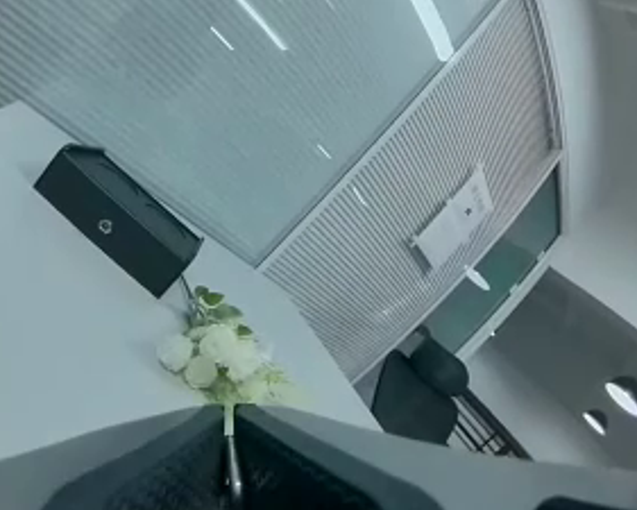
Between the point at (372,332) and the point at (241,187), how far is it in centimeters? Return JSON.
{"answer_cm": 111.0}
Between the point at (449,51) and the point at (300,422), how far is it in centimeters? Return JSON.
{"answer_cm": 139.7}
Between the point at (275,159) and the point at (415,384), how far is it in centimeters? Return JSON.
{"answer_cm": 88.7}
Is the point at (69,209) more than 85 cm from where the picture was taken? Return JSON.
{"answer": false}
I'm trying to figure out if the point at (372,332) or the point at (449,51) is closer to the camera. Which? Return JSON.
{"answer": "point at (449,51)"}
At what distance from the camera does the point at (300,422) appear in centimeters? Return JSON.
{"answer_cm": 9.5}
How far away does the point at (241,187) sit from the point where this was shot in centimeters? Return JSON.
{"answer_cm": 98.2}
